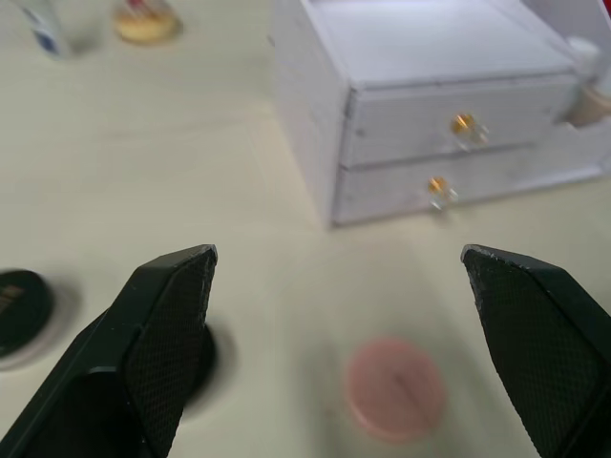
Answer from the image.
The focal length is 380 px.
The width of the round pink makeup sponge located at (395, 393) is 5 centimeters.
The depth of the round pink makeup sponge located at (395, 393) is 20 centimeters.
